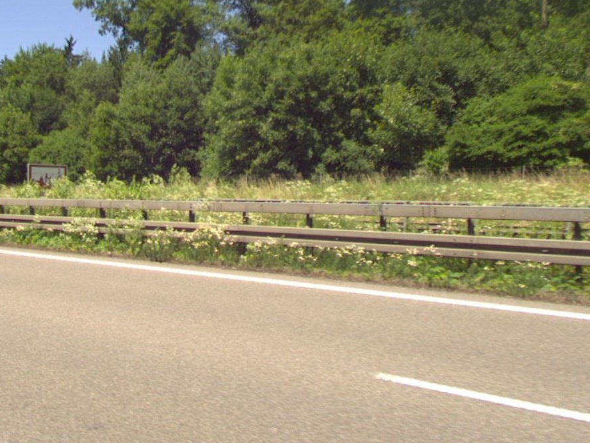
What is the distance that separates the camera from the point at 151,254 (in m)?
12.9

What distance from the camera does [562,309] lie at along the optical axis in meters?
8.59

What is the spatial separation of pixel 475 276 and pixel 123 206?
7331 mm

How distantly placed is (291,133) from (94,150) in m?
20.6

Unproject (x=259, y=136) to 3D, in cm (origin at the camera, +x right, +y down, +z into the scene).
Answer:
(-242, -562, 4593)

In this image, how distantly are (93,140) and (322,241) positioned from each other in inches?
1850

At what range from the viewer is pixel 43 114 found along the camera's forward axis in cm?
6379

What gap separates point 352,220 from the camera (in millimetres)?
12414

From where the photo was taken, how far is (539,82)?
3781 centimetres

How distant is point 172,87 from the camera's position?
179ft

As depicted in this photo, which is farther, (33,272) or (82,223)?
(82,223)

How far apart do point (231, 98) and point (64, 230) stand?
32001mm

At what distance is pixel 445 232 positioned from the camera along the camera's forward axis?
37.7 ft

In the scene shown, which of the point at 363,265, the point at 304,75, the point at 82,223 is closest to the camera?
the point at 363,265

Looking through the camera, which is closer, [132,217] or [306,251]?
[306,251]

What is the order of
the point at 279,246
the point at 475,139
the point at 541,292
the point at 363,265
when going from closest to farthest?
1. the point at 541,292
2. the point at 363,265
3. the point at 279,246
4. the point at 475,139

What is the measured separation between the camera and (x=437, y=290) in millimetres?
9706

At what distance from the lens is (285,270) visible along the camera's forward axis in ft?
36.7

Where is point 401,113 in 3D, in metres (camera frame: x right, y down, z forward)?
(5.94, -6.08, 40.26)

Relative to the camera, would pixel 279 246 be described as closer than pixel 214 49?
Yes

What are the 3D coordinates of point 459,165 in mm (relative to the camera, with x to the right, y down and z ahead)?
(9004, -3157, 40275)

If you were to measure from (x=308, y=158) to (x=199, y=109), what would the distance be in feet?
49.7

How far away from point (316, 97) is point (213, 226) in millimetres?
32842
